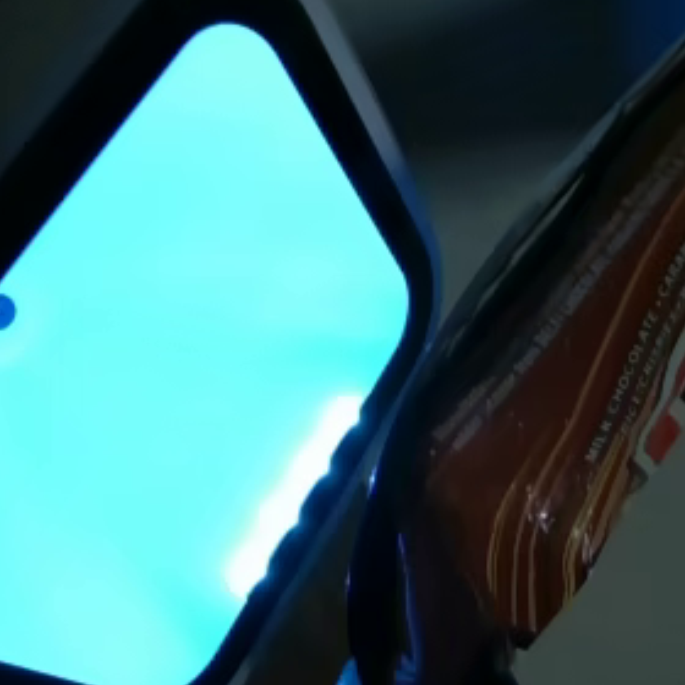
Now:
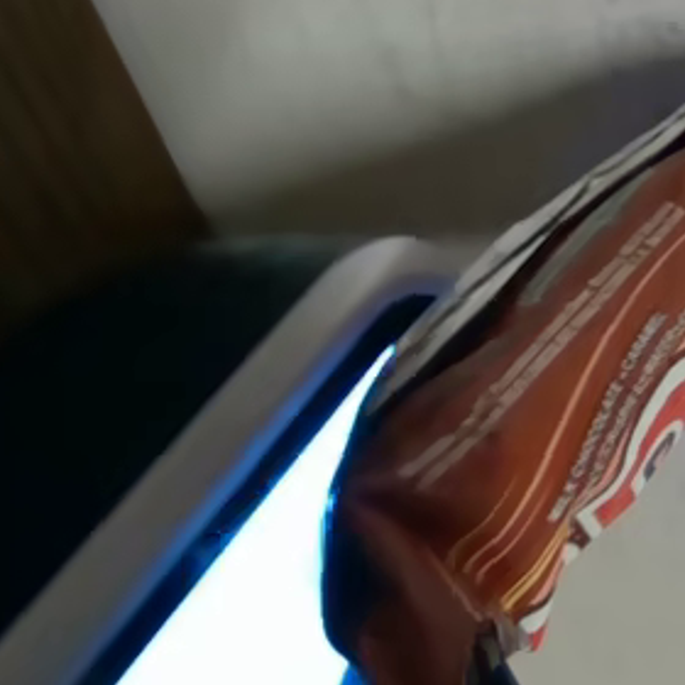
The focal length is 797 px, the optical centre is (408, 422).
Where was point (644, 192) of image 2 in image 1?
moved
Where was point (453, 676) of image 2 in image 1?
on the gripper
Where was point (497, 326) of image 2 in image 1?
moved
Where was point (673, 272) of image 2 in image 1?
moved
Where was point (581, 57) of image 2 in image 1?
out of view
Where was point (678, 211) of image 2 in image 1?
moved
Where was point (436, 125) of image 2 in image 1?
out of view
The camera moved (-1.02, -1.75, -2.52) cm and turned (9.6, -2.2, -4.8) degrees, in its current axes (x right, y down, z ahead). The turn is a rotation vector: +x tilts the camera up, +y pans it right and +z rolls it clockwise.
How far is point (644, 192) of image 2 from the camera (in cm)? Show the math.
In image 1: it moved, so can't triangulate
Depth: about 10.9 cm
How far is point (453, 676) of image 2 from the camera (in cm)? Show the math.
In image 1: it moves with the camera, so can't triangulate
Depth: about 8.1 cm
